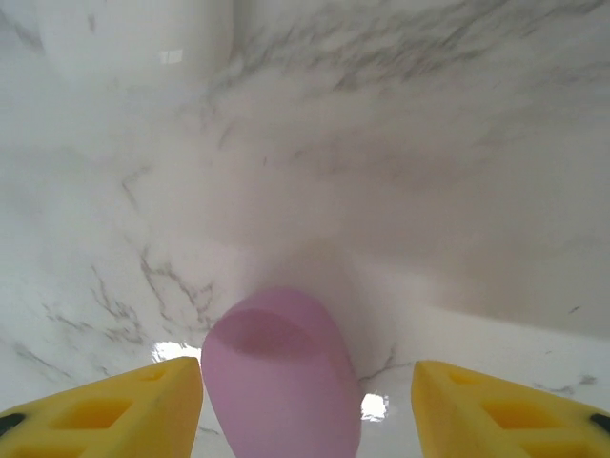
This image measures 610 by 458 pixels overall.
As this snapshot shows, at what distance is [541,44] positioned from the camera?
92 mm

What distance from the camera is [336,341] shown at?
112 millimetres

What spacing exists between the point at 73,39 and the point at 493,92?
4.64 inches

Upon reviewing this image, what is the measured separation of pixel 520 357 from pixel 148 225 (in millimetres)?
128

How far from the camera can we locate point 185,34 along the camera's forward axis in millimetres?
96

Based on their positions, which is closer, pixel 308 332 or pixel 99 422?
pixel 99 422

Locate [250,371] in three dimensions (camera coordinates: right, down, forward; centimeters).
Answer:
(-1.5, 3.9, 10.1)

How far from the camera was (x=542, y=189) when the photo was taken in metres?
0.098

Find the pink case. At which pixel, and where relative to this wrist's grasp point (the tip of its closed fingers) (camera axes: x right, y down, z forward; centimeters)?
(281, 372), offset (-0.8, 0.2, 0.5)

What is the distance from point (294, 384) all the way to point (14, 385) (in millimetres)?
152

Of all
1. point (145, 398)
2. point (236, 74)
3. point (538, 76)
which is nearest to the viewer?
point (145, 398)

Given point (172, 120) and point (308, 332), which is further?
point (172, 120)

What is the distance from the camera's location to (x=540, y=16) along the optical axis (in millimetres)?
91

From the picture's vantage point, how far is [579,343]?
10.3 centimetres

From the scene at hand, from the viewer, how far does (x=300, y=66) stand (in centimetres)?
10.8

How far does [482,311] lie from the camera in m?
0.108

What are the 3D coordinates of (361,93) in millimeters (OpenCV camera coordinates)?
(16, -38, 105)

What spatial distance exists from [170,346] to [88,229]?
2.14 inches
